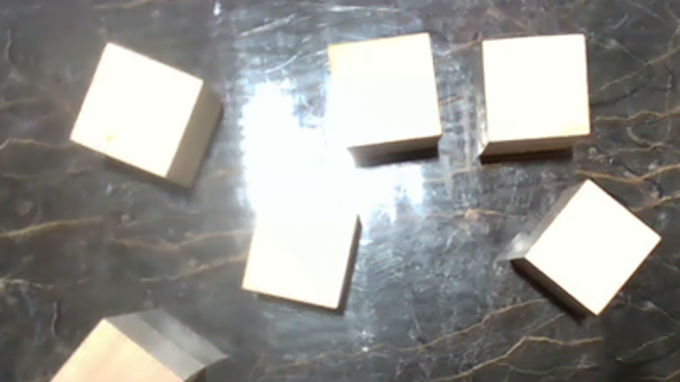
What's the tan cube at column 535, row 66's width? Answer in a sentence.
I'd estimate 5.0 centimeters.
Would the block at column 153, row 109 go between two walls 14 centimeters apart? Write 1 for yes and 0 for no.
1
